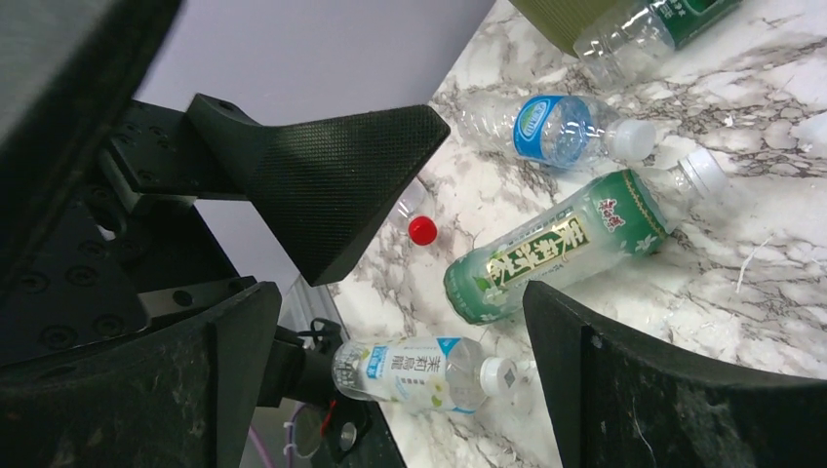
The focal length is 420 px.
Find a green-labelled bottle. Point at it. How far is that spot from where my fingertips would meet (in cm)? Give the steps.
Where the fingertips would meet: pixel (397, 289), depth ≈ 14.9 cm
Green-labelled bottle: pixel (612, 221), depth ≈ 28.3 cm
Forward = object depth − fingertip depth = 28.3 − 14.9 = 13.4 cm
Right of the fingertips ≈ 13.8 cm
Down from the fingertips ≈ -2.8 cm
Straight-line distance = √(forward² + right² + down²) = √(13.4² + 13.8² + (-2.8)²) = 19.4 cm
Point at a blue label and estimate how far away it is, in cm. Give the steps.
Location: (380, 350)
Edge pixels: (371, 377), (381, 346)
Apparent size = √((381 − 371)² + (377 − 346)²) = 33 px
True size ≈ 3.0 cm
Depth = focal length × true size ÷ apparent size = 420 × 3.0 ÷ 33 = 38.2 cm
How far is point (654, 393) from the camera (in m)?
0.07
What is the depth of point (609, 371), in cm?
8.6
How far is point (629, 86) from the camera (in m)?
0.40
